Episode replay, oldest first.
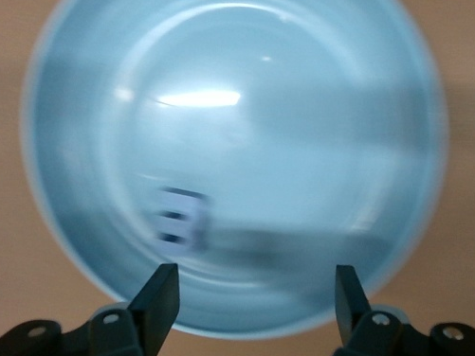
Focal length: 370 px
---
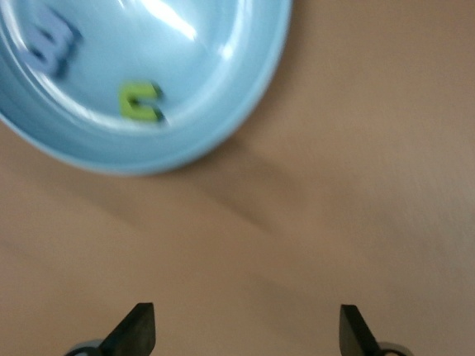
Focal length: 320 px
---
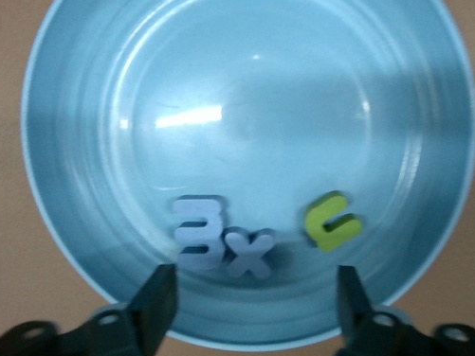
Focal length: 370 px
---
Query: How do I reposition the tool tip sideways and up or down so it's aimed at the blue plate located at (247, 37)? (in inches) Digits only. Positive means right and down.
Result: -0.2, -4.6
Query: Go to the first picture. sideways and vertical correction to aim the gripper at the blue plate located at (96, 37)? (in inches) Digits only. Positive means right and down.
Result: -3.1, -4.7
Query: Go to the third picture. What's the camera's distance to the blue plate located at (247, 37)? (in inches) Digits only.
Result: 6.9
